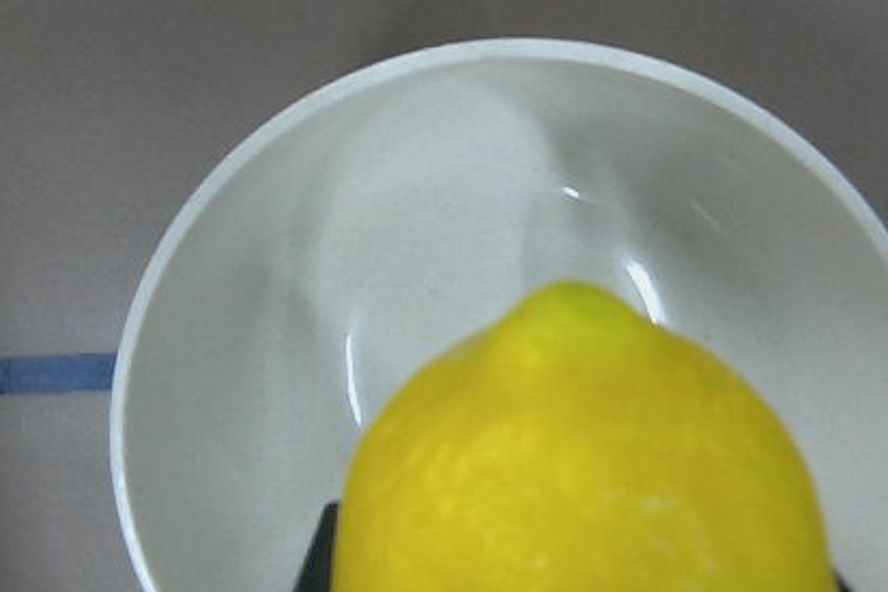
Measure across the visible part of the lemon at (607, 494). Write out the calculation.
Real span: about 5.3 cm
Endpoints: (345, 494), (813, 494)
Apparent span = 813 - 345 = 468 px
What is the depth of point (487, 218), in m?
0.239
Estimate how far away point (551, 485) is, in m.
0.099
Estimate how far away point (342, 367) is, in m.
0.242
